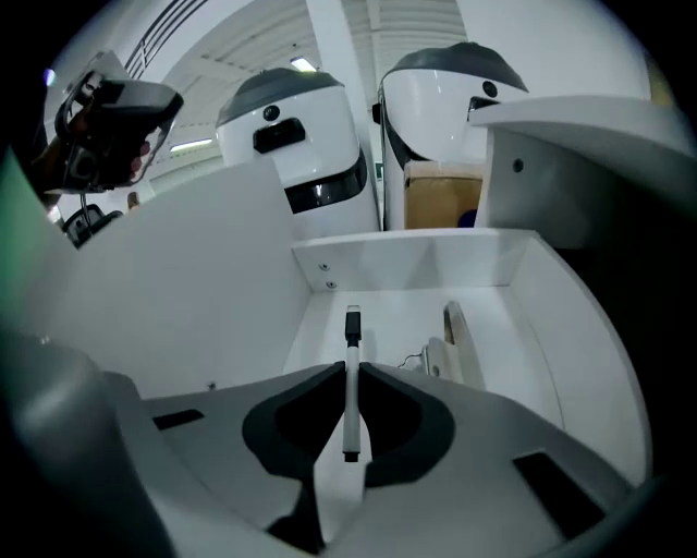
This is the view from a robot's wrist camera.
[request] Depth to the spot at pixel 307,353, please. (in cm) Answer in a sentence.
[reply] That's 17.3 centimeters.
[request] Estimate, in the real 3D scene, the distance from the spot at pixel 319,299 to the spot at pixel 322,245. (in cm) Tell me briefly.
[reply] Looks like 7.7 centimeters.
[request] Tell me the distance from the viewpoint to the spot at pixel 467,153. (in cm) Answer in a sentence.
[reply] The spot at pixel 467,153 sits about 35.2 centimeters away.
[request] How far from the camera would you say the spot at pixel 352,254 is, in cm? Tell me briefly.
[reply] Approximately 18.3 centimeters.
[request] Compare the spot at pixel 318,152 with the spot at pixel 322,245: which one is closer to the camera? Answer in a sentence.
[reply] The spot at pixel 322,245 is nearer.
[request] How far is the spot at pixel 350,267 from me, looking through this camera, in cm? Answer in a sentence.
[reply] The camera is 19.4 centimeters from the spot at pixel 350,267.
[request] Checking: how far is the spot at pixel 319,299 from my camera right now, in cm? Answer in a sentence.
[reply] Its depth is about 22.3 centimeters.
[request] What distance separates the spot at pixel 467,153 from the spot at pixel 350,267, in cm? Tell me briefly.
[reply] Around 53.3 centimeters, point to point.
